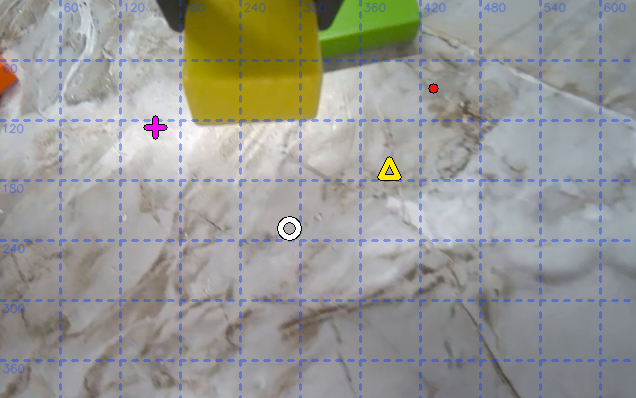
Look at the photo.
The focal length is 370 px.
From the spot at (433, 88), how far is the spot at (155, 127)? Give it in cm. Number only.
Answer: 15.2
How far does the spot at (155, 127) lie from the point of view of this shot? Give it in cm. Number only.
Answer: 20.1
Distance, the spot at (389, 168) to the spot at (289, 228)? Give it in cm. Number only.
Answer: 5.7
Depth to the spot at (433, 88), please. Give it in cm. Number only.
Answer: 21.2
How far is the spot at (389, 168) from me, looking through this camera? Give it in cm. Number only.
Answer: 19.8
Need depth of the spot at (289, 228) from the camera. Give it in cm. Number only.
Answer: 18.6
